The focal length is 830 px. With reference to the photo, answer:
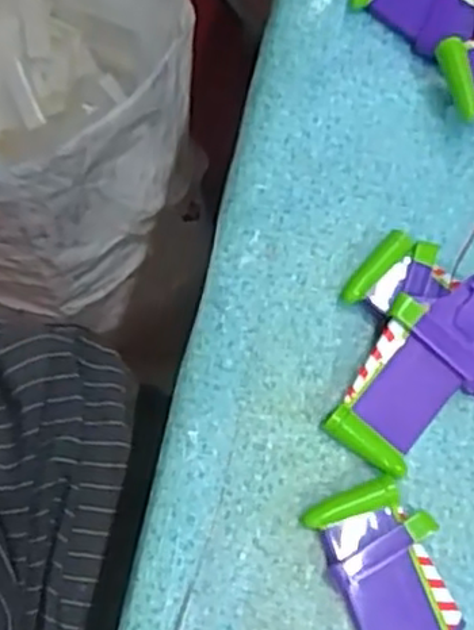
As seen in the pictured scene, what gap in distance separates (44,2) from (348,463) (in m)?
0.67

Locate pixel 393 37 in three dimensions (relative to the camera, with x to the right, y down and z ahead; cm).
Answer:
(7.3, -12.8, 40.5)

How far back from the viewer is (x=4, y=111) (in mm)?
809

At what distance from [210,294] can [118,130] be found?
430 millimetres

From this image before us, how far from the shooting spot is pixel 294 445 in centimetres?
32.8

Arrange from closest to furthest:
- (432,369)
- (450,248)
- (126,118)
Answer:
(432,369) → (450,248) → (126,118)

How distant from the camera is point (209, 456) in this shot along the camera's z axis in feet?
1.07

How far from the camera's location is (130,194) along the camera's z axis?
0.80m

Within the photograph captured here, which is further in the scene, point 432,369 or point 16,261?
point 16,261

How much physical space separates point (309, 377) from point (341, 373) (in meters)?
0.01

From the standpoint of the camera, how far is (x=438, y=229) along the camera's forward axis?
371 millimetres

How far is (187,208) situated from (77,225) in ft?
0.56

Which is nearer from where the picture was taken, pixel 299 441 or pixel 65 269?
pixel 299 441

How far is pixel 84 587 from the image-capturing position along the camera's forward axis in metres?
0.41

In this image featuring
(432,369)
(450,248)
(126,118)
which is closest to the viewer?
(432,369)

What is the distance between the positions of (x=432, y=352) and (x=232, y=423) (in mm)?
84

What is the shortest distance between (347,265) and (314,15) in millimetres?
130

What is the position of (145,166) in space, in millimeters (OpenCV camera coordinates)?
(-85, -135, 795)

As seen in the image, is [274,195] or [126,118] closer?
[274,195]

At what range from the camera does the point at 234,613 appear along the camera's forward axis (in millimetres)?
303

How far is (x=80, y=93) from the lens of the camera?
86.9 centimetres

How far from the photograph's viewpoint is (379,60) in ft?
1.31

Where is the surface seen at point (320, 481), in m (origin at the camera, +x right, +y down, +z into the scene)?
(0.033, 0.066, 0.324)
